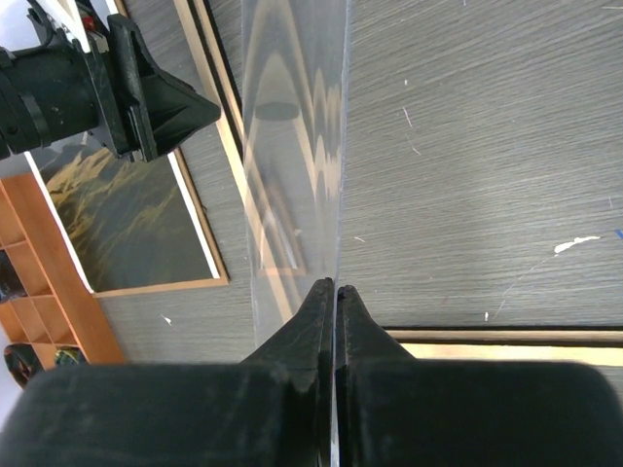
In camera coordinates, the spot at x=296, y=358 has a depth of 3.1 in.
The spot at x=481, y=413 is at a depth of 1.2 in.
The direct distance between the spot at x=486, y=355 and the spot at x=5, y=30 works out to 25.6 in.
